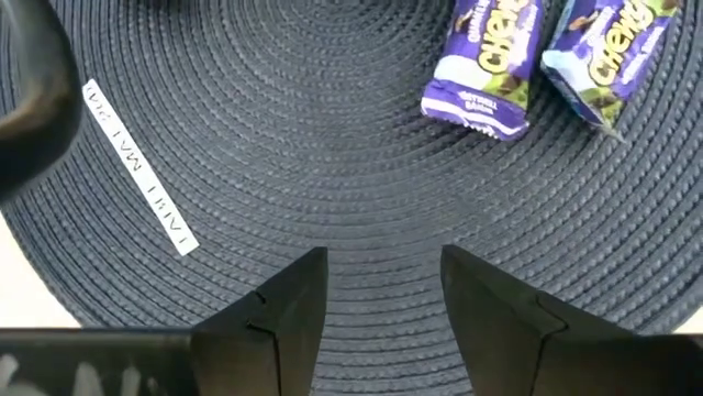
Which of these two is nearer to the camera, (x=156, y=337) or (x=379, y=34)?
(x=156, y=337)

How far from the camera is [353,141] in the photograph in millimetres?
151

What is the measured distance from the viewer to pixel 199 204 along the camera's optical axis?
0.157 metres

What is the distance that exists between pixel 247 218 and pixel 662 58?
18.1 cm

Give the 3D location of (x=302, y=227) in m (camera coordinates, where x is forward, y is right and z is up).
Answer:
(0.151, -0.022, -0.011)

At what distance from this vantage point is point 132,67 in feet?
0.545

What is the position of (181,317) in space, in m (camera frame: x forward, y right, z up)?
(0.153, -0.074, -0.050)

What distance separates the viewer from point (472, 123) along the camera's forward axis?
5.16 inches

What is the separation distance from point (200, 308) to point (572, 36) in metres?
0.181

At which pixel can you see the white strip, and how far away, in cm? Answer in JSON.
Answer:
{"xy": [141, 182], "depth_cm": 16.0}

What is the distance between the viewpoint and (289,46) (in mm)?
159

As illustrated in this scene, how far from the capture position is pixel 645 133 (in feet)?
0.454

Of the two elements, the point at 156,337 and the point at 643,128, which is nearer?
the point at 156,337

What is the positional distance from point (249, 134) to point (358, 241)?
6.7 centimetres

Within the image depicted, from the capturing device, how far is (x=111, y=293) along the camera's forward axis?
0.515 feet

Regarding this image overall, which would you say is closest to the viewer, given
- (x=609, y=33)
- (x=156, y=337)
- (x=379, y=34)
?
(x=156, y=337)

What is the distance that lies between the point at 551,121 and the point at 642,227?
0.173 ft

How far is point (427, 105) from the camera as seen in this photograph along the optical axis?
13.2cm
